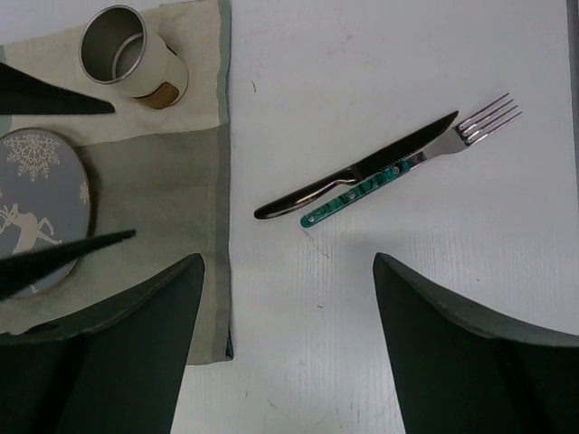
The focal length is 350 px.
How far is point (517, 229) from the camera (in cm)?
30.2
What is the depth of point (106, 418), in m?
0.075
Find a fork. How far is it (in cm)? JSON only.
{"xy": [498, 115], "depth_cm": 31.3}
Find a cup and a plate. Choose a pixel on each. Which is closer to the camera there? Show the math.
Cup: at (123, 54), depth ≈ 37.5 cm
Plate: at (45, 198), depth ≈ 43.8 cm
Compare the depths: 37.5 < 43.8
Closer: cup
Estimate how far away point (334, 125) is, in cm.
35.4
